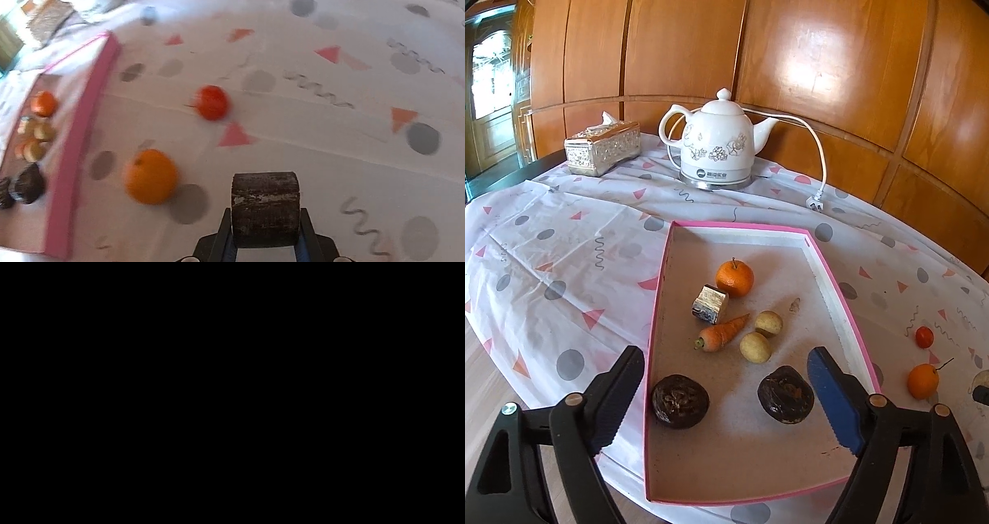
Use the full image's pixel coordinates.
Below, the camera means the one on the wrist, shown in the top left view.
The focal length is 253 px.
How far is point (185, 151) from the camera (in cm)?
19.9
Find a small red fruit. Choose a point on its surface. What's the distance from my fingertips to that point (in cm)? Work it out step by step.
Where the fingertips would meet: pixel (267, 217), depth ~ 12.9 cm
Small red fruit: pixel (212, 103), depth ~ 19.7 cm
Forward = object depth - fingertip depth = 19.7 - 12.9 = 6.8 cm
Right of the fingertips ~ -4.3 cm
Down from the fingertips ~ -7.2 cm
Total distance = sqrt(forward**2 + right**2 + down**2) = sqrt(6.8**2 + (-4.3)**2 + (-7.2)**2) = 10.8 cm
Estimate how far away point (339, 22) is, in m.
0.25
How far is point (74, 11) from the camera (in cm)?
51.5
